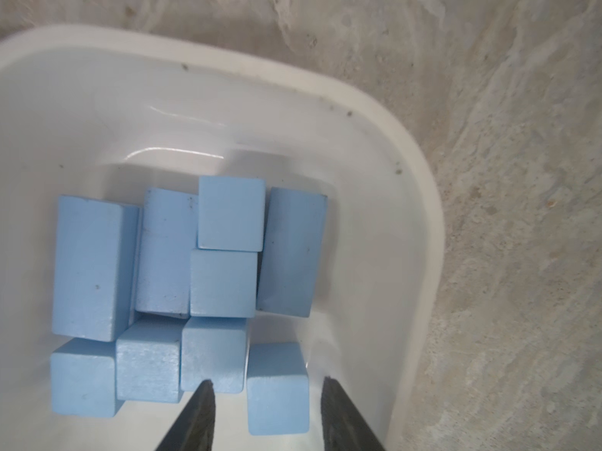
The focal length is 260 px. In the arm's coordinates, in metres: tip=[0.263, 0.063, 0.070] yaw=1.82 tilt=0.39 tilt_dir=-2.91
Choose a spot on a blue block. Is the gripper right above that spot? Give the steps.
Blue block: pixel (277, 382)
Going straight down, the gripper lands at: (269, 328)
Gap right in the picture ≈ 0.005 m
Gap up in the picture ≈ -0.013 m
Picture right, in the arm's axes = (cos(yaw), sin(yaw)) = (cos(1.82), sin(1.82)) = (-0.247, 0.969)
Picture up, in the arm's axes = (-sin(yaw), cos(yaw)) = (-0.969, -0.247)
Move = gap right × picture right + gap up × picture up = 0.005 × (-0.247, 0.969) + (-0.013) × (-0.969, -0.247) = (0.011, 0.008) m
Target = tip + move = (0.263, 0.063) + (0.011, 0.008) = (0.274, 0.071) m
Distance to move = √(0.011² + 0.008²) = 0.014 m
Lined up (within 0.02 m)? 0.014 < 0.02, so yes
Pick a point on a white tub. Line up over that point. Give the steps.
White tub: pixel (93, 112)
Going straight down, the gripper lands at: (269, 328)
Gap right in the picture ≈ -0.075 m
Gap up in the picture ≈ 0.100 m
Picture right, in the arm's axes = (cos(yaw), sin(yaw)) = (cos(1.82), sin(1.82)) = (-0.247, 0.969)
Picture up, in the arm's axes = (-sin(yaw), cos(yaw)) = (-0.969, -0.247)
Move = gap right × picture right + gap up × picture up = -0.075 × (-0.247, 0.969) + 0.100 × (-0.969, -0.247) = (-0.078, -0.097) m
Target = tip + move = (0.263, 0.063) + (-0.078, -0.097) = (0.185, -0.034) m
Distance to move = √((-0.078)² + (-0.097)²) = 0.124 m
Lined up before the move (within 0.02 m)? 0.124 ≥ 0.02, so no
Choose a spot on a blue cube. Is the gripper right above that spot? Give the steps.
Blue cube: pixel (83, 361)
Going straight down, the gripper lands at: (269, 328)
Gap right in the picture ≈ -0.088 m
Gap up in the picture ≈ -0.004 m
Picture right, in the arm's axes = (cos(yaw), sin(yaw)) = (cos(1.82), sin(1.82)) = (-0.247, 0.969)
Picture up, in the arm's axes = (-sin(yaw), cos(yaw)) = (-0.969, -0.247)
Move = gap right × picture right + gap up × picture up = -0.088 × (-0.247, 0.969) + (-0.004) × (-0.969, -0.247) = (0.026, -0.084) m
Target = tip + move = (0.263, 0.063) + (0.026, -0.084) = (0.289, -0.021) m
Distance to move = √(0.026² + (-0.084)²) = 0.088 m
Lined up (within 0.02 m)? 0.088 ≥ 0.02, so no
